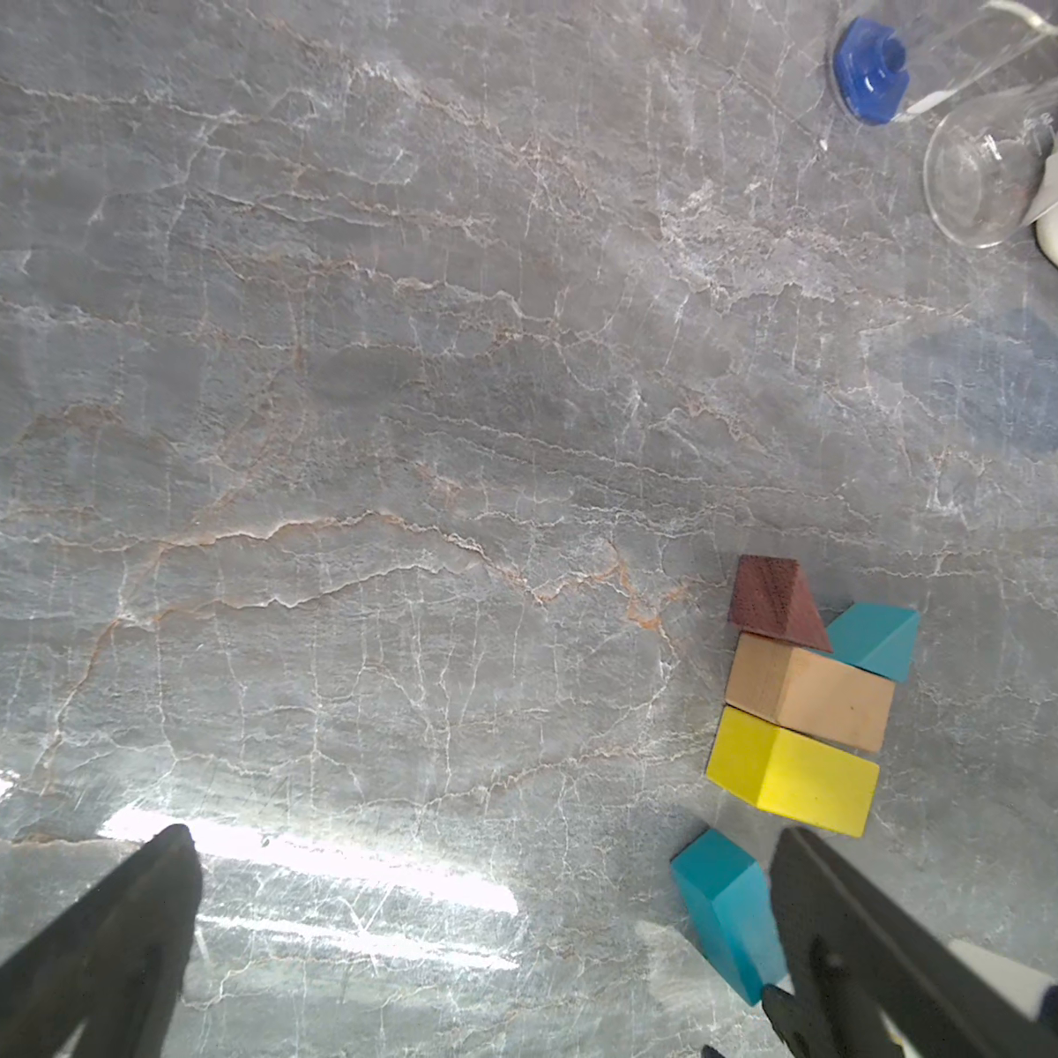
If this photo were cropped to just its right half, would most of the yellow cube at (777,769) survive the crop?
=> Yes
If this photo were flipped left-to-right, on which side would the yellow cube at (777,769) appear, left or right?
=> Left
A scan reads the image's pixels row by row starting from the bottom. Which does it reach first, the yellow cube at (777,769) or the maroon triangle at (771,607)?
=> The yellow cube
